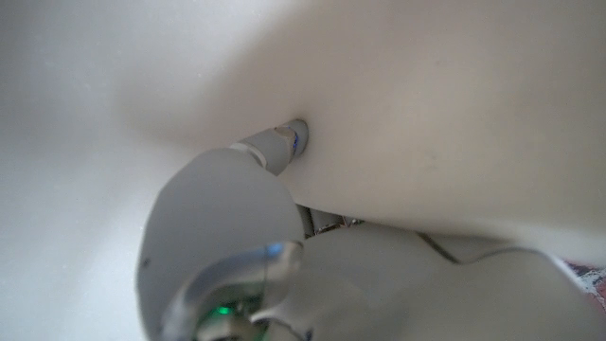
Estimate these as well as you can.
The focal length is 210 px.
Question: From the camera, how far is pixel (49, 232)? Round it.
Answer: 25 centimeters.

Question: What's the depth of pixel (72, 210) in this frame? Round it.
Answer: 25 centimeters.

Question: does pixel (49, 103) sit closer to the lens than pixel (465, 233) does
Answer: No.

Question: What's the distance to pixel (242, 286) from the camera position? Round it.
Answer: 5 centimeters.

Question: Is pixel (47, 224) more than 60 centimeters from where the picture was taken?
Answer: No.

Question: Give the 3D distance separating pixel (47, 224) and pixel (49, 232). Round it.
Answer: 2 centimeters.

